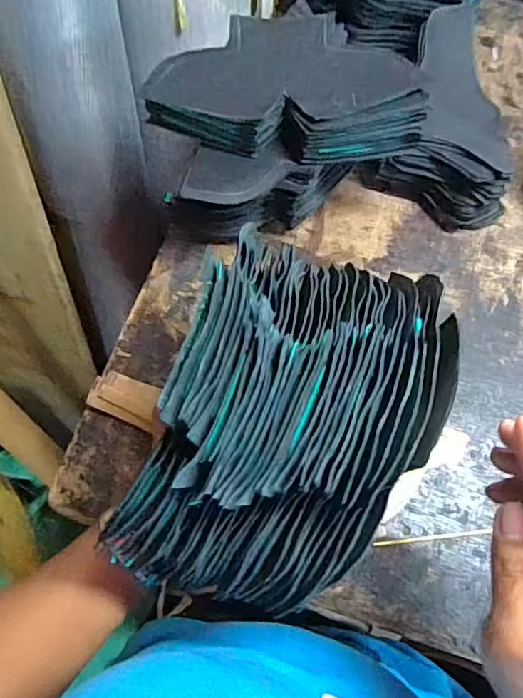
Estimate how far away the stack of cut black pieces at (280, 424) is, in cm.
25.7
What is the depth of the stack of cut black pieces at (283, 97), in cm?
38.6
